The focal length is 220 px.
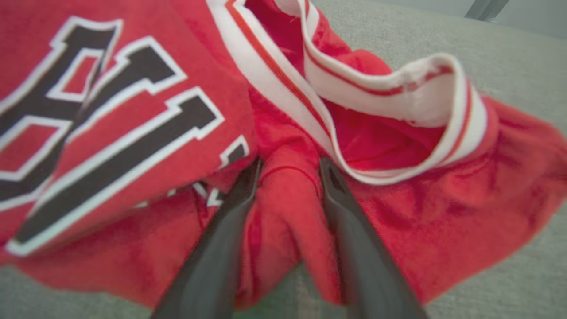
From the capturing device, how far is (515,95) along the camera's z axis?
12.3cm

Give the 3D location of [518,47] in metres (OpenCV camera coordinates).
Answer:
(0.178, -0.080, 0.151)

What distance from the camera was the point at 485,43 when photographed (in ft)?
0.49

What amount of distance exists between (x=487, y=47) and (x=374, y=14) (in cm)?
8.4

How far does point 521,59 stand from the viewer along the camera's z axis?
14.2 cm

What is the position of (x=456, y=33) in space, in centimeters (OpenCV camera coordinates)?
(13.1, -9.1, 15.7)

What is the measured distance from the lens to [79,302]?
0.08 metres

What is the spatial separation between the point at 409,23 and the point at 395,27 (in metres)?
0.01

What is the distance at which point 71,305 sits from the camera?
79mm

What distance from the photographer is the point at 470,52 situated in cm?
14.4

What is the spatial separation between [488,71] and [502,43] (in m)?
0.05

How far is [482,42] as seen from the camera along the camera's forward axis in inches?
5.93

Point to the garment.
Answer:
[133,110]

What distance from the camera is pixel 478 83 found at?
12.8cm
